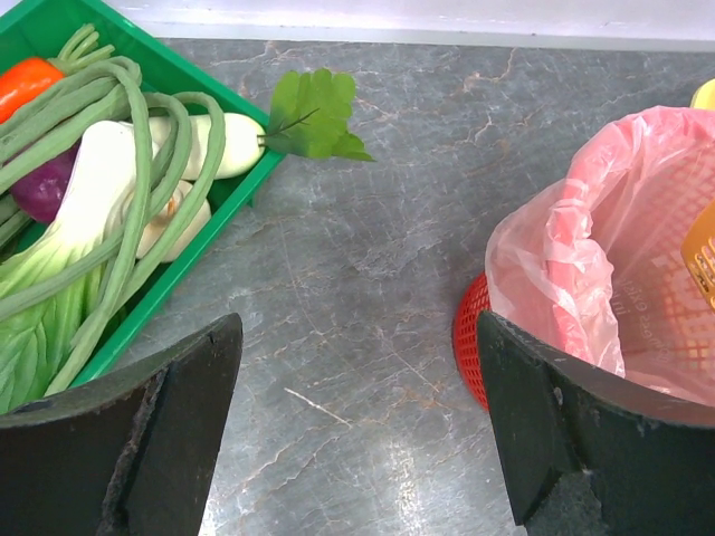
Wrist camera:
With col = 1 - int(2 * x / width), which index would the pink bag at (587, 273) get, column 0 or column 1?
column 0
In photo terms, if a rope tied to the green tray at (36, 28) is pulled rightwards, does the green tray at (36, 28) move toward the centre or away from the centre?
toward the centre
